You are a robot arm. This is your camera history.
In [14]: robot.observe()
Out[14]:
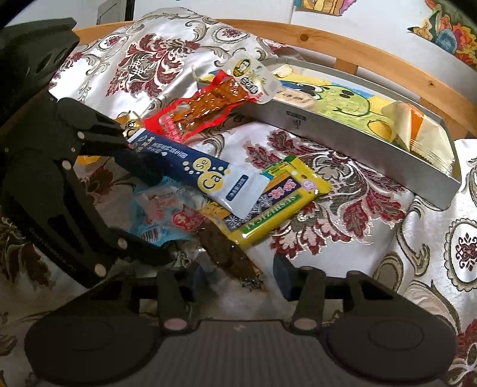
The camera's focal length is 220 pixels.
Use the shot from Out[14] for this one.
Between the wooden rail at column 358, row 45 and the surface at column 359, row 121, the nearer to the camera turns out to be the surface at column 359, row 121.
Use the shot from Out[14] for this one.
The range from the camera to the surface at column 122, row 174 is 8.6 inches.
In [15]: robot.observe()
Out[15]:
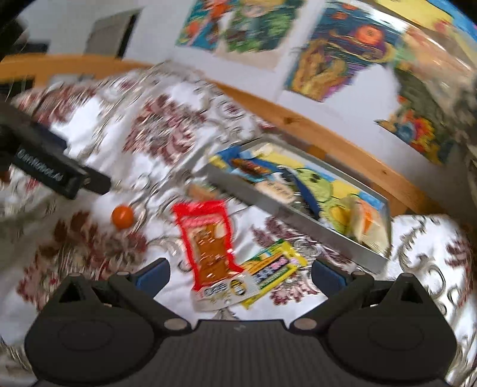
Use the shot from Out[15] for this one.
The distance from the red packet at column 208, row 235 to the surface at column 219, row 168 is 5.3 inches.
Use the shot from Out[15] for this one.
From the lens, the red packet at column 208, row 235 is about 12.1 inches away.
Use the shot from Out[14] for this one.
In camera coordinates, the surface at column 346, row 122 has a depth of 10.0 inches.
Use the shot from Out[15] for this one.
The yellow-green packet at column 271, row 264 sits 11.4 inches from the camera.
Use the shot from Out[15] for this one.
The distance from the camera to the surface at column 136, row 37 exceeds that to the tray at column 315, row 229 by 22.0 inches.
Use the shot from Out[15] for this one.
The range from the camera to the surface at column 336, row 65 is 19.7 inches.
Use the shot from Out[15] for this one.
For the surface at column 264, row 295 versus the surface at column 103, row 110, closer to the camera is the surface at column 264, row 295.
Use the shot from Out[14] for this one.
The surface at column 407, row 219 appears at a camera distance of 5.8 inches.
